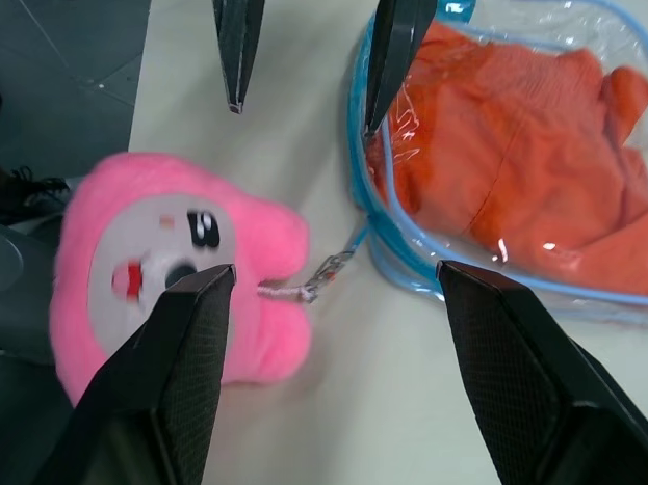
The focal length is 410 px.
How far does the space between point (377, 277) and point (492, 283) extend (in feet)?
0.404

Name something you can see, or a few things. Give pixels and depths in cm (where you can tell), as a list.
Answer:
- pink plush (145, 246): 12.8 cm
- chain (329, 271)

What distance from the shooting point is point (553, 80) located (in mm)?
261

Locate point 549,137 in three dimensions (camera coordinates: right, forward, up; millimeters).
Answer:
(129, 232, 60)

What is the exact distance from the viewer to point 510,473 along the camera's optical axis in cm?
7.0

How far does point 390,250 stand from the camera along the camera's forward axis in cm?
20.6

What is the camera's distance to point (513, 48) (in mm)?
283

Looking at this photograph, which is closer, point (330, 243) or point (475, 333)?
point (475, 333)

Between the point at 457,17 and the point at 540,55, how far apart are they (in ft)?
0.215

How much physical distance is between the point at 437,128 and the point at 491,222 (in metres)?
0.061

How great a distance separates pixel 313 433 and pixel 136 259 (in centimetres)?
9.6

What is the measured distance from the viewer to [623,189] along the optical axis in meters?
0.221

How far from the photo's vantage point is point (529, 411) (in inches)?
2.52

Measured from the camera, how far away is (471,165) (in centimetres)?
22.0

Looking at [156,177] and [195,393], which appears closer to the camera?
[195,393]

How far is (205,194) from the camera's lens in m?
0.148

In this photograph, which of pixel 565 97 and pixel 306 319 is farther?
pixel 565 97

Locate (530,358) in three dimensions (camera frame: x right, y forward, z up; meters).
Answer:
(0.032, 0.063, -0.018)
